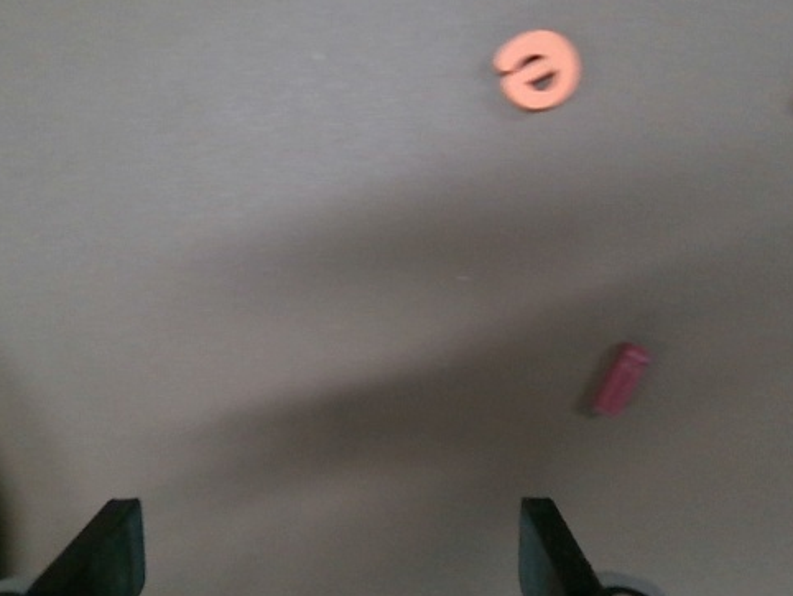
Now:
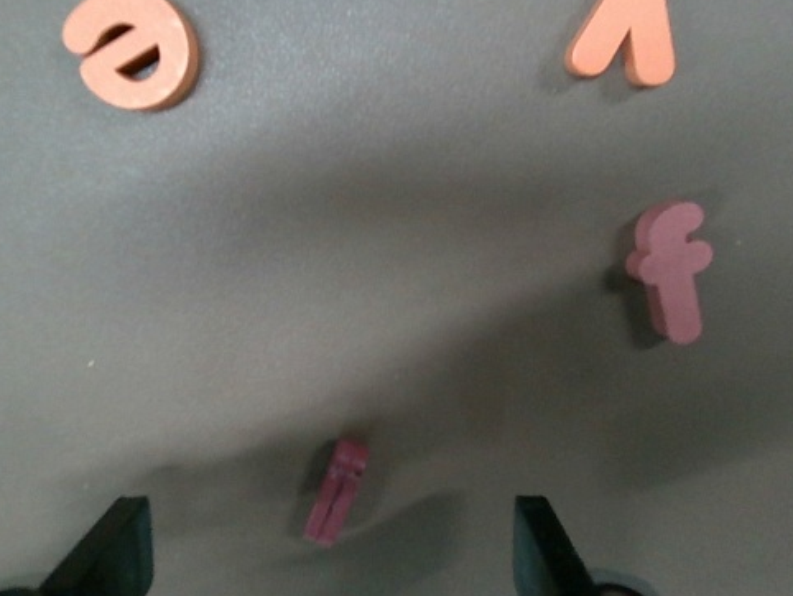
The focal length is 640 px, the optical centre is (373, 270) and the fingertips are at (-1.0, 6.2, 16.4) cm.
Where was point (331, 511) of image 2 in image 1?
[620, 390]
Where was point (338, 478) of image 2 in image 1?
[628, 367]
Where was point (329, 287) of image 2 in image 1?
[632, 235]
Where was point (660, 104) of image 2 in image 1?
out of view
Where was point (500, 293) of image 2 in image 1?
[742, 247]
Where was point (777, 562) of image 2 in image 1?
out of view
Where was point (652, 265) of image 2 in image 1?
out of view
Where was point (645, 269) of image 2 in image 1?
out of view
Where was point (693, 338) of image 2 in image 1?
out of view
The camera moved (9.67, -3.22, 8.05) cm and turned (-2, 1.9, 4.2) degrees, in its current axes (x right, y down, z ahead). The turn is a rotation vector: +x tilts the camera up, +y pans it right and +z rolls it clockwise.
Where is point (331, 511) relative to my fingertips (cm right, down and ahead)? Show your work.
In image 1: (620, 390)
Lens distortion: small
Corrected for the turn = (620, 390) rotated by (2, -1.9, -4.2) degrees = (602, 348)
Shift in x = 602 - 331 = 271 px
Pixels from centre = 602 - 373 = 229 px
Depth = (focal length * move right - pixels from centre * move ahead) / shift = (640 * 9.67 - 229 * 8.05) / 271 = (6188.8 - 1843.45) / 271 = 4345.35 / 271 = 16.0 cm
Right of the camera = (x - centre x) * depth / focal length = (331 - 373) * 16.0 / 640 = -1.1 cm
Down from the camera = (y - centre y) * depth / focal length = (511 - 270) * 16.0 / 640 = 6.0 cm
From the fingertips = (right, down, depth) - fingertips = (-1.1, 6.0, 16.0) - (-1.0, 6.2, 16.4) = (-0.1, -0.2, -0.4) cm
Between the fingers? yes
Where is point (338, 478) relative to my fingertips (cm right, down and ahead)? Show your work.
In image 1: (628, 367)
Lens distortion: small
Corrected for the turn = (628, 367) rotated by (2, -1.9, -4.2) degrees = (608, 325)
Shift in x = 608 - 338 = 270 px
Pixels from centre = 608 - 373 = 235 px
Depth = (focal length * move right - pixels from centre * move ahead) / shift = (640 * 9.67 - 235 * 8.05) / 270 = (6188.8 - 1891.75) / 270 = 4297.05 / 270 = 15.9 cm
Right of the camera = (x - centre x) * depth / focal length = (338 - 373) * 15.9 / 640 = -0.9 cm
Down from the camera = (y - centre y) * depth / focal length = (478 - 270) * 15.9 / 640 = 5.2 cm
From the fingertips = (right, down, depth) - fingertips = (-0.9, 5.2, 15.9) - (-1.0, 6.2, 16.4) = (0.1, -1.0, -0.5) cm
Between the fingers? maybe
